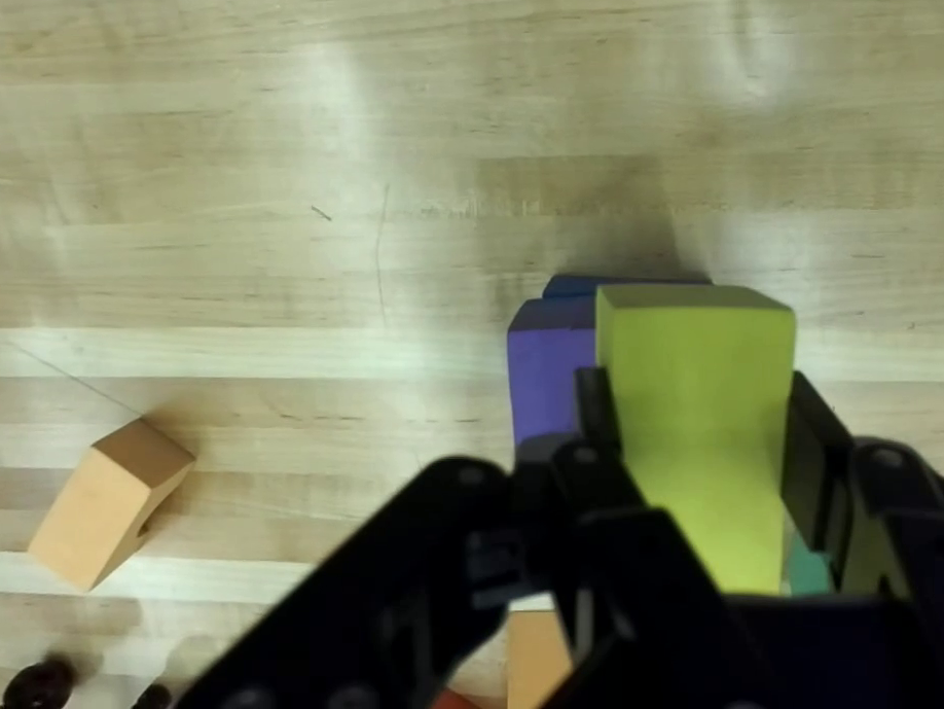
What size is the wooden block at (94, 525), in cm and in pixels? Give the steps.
True size: about 8.6 cm
Edge pixels: (61, 577), (157, 431)
Size in pixels = sqrt((157 - 61)^2 + (577 - 431)^2) = 175 px
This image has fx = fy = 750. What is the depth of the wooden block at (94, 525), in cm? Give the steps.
Distance from the camera = focal length * true size / size in pixels = 750 * 8.6 / 175 = 36.9 cm
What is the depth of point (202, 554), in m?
0.413
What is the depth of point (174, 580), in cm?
42.0
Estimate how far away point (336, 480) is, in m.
0.391
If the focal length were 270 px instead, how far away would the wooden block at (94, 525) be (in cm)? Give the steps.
Distance from the camera = focal length * true size / size in pixels = 270 * 8.6 / 175 = 13.3 cm
